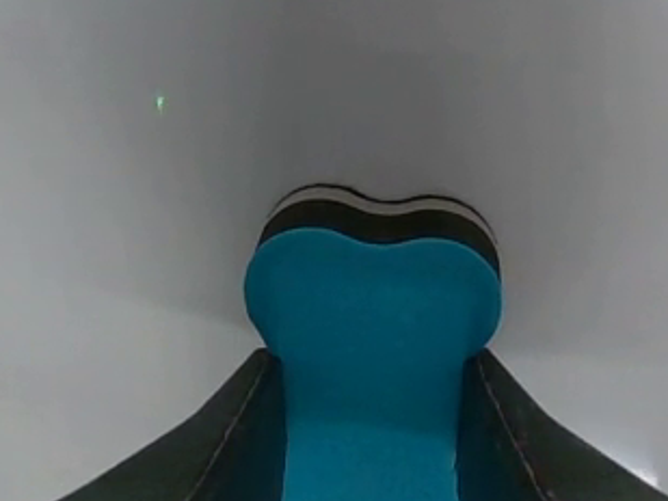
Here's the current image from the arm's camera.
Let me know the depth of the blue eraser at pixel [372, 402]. 145 millimetres
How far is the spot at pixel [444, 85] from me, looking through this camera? 138 millimetres
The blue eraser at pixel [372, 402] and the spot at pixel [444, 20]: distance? 65 millimetres
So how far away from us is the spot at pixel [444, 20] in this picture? 133 millimetres
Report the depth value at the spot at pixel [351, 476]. 151 millimetres
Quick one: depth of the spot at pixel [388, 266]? 136 millimetres
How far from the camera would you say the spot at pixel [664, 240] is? 144 millimetres
